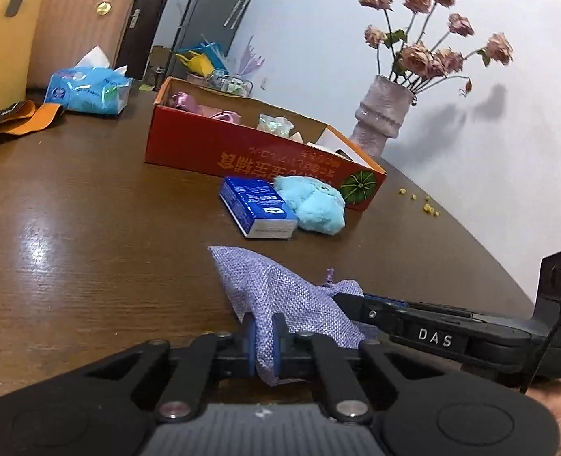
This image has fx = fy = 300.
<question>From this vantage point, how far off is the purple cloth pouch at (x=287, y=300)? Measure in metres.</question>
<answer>I'd estimate 0.169 m.</answer>
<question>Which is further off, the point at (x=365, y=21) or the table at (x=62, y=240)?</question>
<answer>The point at (x=365, y=21) lies farther out.</answer>
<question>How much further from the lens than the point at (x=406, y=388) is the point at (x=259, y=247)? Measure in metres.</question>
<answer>Just about 0.213 m.</answer>
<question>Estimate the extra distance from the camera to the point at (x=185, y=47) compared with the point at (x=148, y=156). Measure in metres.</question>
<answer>2.240 m more distance.</answer>
